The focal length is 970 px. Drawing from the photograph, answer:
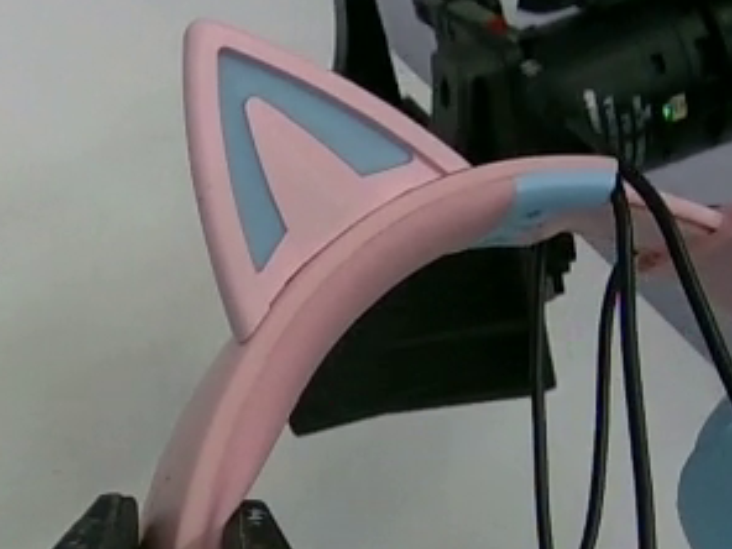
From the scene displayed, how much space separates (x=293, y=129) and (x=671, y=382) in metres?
0.587

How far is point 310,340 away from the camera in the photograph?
0.140 meters

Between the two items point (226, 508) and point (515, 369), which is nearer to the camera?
point (226, 508)

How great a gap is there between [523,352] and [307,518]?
0.210 meters

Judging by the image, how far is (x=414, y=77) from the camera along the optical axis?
774 mm

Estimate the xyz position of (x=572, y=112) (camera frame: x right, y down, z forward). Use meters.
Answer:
(0.058, -0.045, 0.299)

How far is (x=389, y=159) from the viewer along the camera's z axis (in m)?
0.162

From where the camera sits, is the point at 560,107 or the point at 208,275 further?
the point at 208,275

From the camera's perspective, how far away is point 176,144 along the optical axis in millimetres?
591

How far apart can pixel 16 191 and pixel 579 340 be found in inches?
14.75

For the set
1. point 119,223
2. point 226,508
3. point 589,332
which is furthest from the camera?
point 589,332

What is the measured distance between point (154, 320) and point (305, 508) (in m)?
0.125

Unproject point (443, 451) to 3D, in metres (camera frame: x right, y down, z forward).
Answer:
(0.043, 0.099, 0.543)

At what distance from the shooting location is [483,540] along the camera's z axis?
0.517 m

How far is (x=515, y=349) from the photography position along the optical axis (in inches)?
11.68

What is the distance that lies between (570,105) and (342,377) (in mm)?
102

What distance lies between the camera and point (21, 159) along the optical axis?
0.521 metres

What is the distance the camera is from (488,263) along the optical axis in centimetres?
28.7

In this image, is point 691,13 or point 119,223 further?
point 119,223

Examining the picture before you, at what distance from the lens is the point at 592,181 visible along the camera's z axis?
0.182 m

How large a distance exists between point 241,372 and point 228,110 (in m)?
0.043

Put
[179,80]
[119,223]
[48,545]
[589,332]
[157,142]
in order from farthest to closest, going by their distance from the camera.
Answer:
[589,332] → [179,80] → [157,142] → [119,223] → [48,545]

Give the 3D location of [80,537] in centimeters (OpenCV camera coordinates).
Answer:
(-3.6, 3.3, 11.6)
